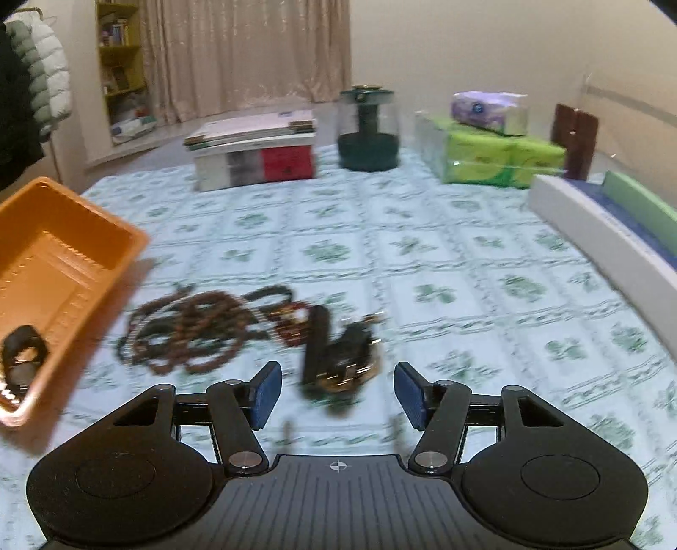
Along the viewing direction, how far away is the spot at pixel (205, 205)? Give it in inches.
18.3 in
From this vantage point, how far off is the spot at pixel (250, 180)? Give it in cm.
52.8 cm
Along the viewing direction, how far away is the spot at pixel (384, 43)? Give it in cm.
101.0 cm
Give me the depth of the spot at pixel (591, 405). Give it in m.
0.163 m
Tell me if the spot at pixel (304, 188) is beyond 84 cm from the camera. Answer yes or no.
no
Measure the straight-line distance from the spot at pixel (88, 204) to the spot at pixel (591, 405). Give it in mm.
536 mm
